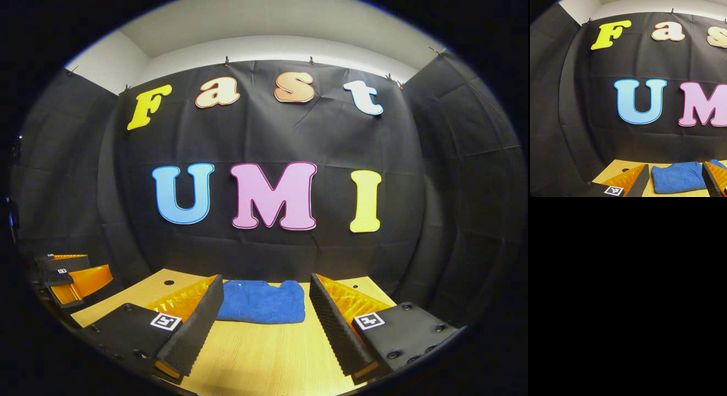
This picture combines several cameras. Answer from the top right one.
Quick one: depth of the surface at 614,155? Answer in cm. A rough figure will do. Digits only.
83
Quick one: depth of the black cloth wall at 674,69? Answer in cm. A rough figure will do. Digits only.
72
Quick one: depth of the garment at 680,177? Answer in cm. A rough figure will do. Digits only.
48
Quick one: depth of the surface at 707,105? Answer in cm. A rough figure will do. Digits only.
63
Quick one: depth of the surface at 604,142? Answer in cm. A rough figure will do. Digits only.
86
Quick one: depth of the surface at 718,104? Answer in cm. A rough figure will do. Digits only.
60
